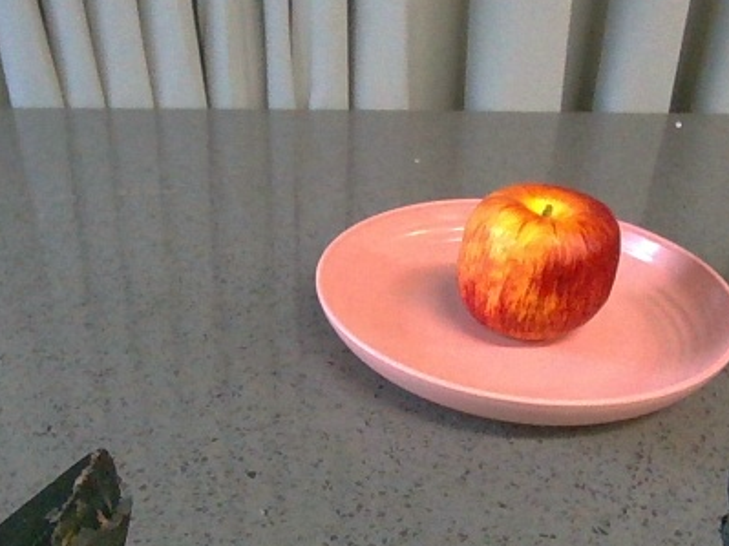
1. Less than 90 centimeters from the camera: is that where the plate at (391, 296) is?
Yes
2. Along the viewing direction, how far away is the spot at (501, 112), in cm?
72.7 centimeters
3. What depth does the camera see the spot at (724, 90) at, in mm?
722 millimeters
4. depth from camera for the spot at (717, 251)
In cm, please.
44.8 centimeters
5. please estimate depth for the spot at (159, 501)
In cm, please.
24.8 centimeters
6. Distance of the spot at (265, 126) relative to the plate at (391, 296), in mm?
346 millimeters
